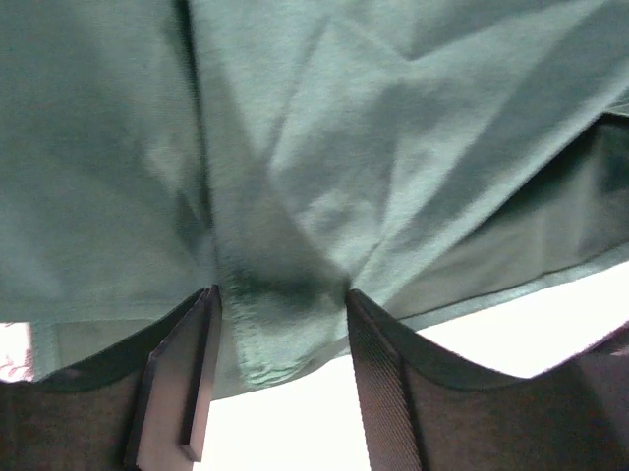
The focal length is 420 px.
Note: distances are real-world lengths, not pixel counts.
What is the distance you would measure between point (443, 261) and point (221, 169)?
0.11 meters

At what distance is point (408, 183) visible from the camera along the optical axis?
0.453 ft

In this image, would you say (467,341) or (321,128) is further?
(467,341)

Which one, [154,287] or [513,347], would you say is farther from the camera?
[513,347]

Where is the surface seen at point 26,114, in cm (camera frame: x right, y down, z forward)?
(-7.8, -3.3, 10.9)

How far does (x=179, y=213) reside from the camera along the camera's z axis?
13.7 cm

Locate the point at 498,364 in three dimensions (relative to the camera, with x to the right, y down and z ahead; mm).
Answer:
(118, 83, 277)

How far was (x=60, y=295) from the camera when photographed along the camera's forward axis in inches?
5.30

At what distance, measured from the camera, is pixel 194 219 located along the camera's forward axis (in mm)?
139

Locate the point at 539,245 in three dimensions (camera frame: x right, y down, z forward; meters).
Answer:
(0.105, 0.005, 0.205)

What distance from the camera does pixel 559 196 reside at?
0.641ft

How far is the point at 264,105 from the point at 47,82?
0.06 metres

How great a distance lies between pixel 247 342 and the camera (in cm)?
15.7

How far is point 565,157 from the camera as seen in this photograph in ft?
0.61

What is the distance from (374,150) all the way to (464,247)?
85 mm

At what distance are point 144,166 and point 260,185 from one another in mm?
36

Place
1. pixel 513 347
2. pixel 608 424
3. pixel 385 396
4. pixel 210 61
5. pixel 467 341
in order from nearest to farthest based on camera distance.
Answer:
pixel 608 424
pixel 385 396
pixel 210 61
pixel 467 341
pixel 513 347

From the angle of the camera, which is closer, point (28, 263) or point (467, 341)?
point (28, 263)

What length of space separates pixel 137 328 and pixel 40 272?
1.52 inches

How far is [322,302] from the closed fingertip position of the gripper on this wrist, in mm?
15

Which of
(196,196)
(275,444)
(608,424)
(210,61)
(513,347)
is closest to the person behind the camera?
(608,424)

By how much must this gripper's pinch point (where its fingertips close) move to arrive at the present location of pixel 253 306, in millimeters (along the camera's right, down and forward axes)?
(-10, 5, 1)

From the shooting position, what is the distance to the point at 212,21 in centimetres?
11.2

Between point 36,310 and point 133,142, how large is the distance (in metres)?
0.07

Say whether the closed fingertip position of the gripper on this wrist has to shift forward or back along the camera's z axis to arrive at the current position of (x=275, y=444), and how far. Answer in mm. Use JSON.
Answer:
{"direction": "forward", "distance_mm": 69}

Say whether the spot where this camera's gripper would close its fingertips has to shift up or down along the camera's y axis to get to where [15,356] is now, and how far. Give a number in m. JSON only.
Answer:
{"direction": "down", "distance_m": 0.022}

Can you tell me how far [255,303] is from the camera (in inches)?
5.86
